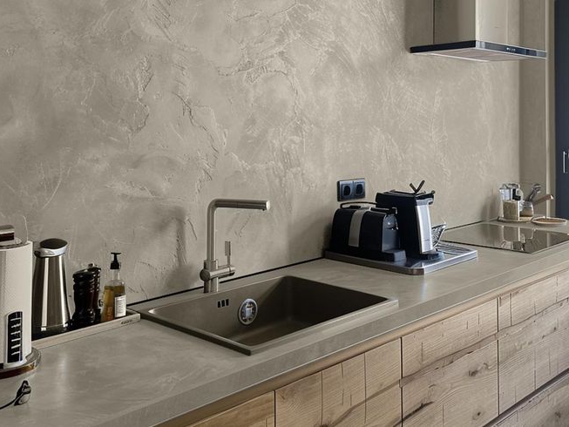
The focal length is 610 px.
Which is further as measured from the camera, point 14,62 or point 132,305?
point 132,305

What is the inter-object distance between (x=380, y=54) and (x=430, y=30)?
392 millimetres

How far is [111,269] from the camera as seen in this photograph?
1640mm

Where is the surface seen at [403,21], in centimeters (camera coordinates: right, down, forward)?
(51, -83, 263)

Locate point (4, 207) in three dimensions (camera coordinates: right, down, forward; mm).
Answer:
(-693, -14, 1531)

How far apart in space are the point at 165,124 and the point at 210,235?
0.36m

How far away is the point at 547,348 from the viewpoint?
89.6 inches

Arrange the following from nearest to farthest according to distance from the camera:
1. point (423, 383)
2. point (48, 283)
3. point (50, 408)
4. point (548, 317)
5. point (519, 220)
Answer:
1. point (50, 408)
2. point (48, 283)
3. point (423, 383)
4. point (548, 317)
5. point (519, 220)

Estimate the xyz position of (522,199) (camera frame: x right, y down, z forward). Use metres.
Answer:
(1.30, -0.08, 3.34)

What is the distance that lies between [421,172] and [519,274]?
81 centimetres

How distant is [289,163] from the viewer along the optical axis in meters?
2.21

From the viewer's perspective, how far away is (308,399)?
4.63 ft

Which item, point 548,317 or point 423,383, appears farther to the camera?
point 548,317

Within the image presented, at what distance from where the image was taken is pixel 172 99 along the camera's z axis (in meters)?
1.85

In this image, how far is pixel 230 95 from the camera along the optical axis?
2.00 m

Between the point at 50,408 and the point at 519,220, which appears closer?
the point at 50,408

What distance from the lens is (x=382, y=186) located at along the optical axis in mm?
2593

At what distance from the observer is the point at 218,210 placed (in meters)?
2.01

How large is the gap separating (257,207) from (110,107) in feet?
1.62

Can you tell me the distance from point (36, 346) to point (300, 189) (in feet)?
3.66

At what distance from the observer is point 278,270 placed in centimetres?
218

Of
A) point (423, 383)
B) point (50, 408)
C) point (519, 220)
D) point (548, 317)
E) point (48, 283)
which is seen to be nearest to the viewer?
point (50, 408)

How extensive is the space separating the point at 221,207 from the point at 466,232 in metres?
1.43
